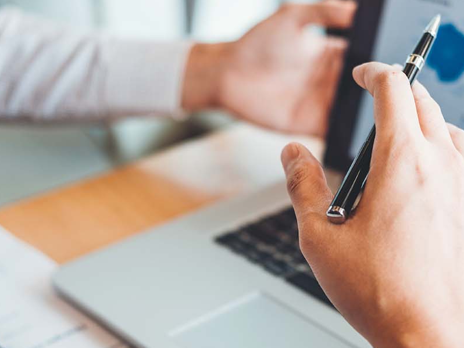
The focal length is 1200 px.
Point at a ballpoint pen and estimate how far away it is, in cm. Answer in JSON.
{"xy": [366, 151], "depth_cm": 65.8}
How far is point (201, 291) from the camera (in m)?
0.79
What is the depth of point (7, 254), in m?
0.86
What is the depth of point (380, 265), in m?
0.61
